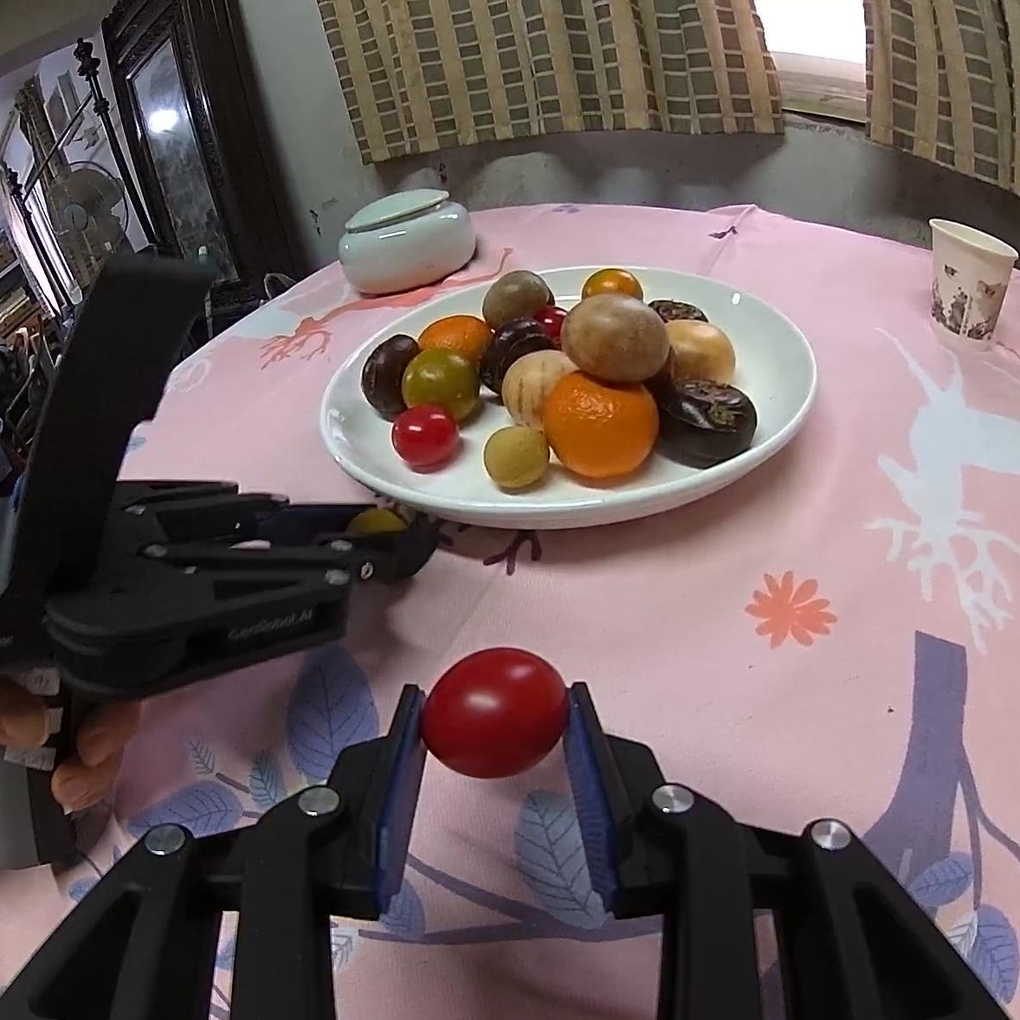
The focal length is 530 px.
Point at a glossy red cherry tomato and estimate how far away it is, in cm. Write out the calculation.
Location: (494, 713)
Opposite edges: (424, 706), (565, 720)
Apparent size = √((565 - 424)² + (720 - 706)²) = 142 px
Physical size ≈ 3.0 cm
Distance from the camera = focal length × physical size / apparent size = 530 × 3.0 / 142 = 11.2 cm
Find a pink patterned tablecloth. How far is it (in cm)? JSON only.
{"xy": [809, 693], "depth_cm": 14.5}
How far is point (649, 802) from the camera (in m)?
0.077
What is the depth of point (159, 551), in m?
0.127
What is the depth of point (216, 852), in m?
0.069
